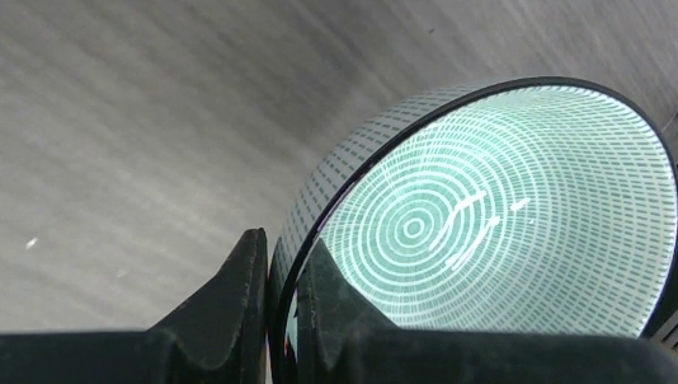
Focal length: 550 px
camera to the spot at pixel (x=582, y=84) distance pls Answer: 12.6 cm
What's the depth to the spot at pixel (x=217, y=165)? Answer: 22.0 cm
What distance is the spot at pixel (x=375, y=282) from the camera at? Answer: 16.7 cm
